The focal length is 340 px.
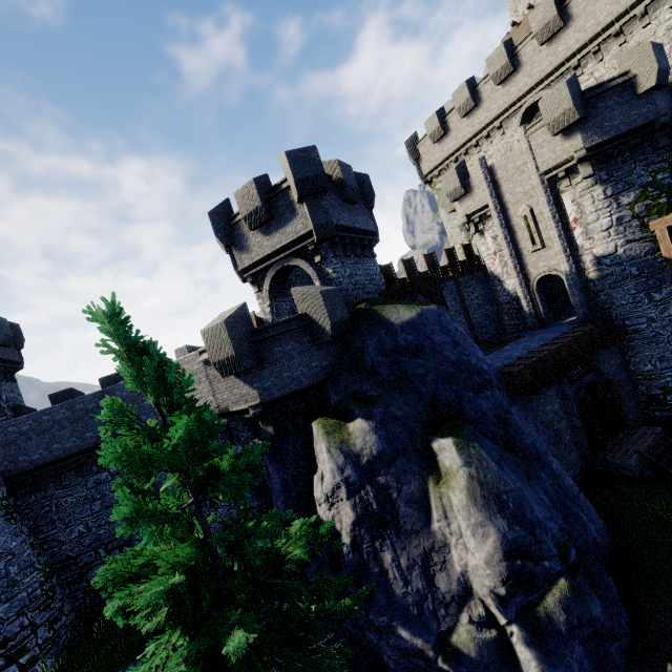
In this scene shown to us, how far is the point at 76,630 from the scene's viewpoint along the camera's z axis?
15.5 m

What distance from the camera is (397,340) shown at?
42.1ft

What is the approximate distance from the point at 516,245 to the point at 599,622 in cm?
1865

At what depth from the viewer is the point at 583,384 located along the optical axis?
15672 millimetres

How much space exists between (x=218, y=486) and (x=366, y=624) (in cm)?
636

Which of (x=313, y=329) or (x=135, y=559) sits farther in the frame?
(x=313, y=329)

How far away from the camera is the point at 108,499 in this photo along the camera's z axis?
17484 millimetres

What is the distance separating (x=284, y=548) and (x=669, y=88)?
2589cm

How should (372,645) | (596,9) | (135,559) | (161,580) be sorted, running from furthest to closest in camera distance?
(596,9) → (372,645) → (135,559) → (161,580)

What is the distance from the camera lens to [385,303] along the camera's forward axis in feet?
47.3

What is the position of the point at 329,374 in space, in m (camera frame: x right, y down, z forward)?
(-0.25, 1.41, 12.34)

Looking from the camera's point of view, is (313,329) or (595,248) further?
(595,248)

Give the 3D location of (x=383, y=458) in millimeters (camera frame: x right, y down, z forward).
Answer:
(1451, 3715, 10203)

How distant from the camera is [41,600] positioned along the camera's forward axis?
1460 centimetres

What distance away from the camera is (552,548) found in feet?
28.5

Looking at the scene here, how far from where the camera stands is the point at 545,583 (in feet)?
27.7

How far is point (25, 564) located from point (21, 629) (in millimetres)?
2343

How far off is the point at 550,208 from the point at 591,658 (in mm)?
18787

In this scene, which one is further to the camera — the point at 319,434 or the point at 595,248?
the point at 595,248

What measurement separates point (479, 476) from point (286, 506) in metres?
6.25

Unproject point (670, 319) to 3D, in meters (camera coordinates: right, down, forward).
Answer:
(16.56, -0.81, 16.64)

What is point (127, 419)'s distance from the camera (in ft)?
22.4

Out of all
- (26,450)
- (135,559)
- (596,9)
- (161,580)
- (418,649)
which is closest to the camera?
(161,580)
